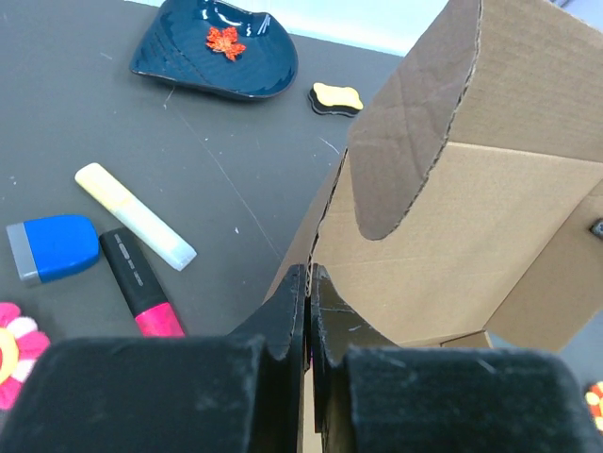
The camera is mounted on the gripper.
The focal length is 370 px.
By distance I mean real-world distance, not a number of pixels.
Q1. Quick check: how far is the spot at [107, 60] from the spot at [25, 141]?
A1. 12.5 centimeters

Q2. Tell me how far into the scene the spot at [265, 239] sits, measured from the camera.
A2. 36.5 centimeters

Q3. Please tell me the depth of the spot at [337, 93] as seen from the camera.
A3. 48.6 centimeters

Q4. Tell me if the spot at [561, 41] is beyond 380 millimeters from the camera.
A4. No

